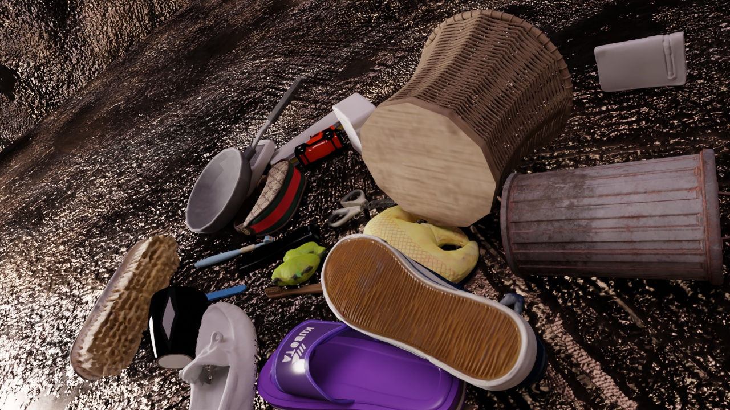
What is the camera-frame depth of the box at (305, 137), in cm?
106.5
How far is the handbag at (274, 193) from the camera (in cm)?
95.4
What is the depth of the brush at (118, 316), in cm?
87.0
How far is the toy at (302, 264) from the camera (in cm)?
78.9
